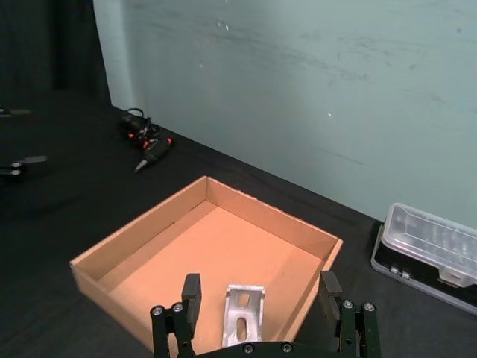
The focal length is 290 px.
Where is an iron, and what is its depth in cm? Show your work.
Position in the image: (244, 314)
Edges: (224, 315), (261, 318)
Apparent span = sqrt((261 - 224)^2 + (318 - 315)^2) = 37 px
Actual span ≈ 3.4 cm
Distance from the camera = focal length * actual span / apparent span = 290 * 3.4 / 37 = 26.6 cm
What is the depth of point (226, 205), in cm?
41.0
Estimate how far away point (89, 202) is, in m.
0.400
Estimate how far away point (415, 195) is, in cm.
64.4
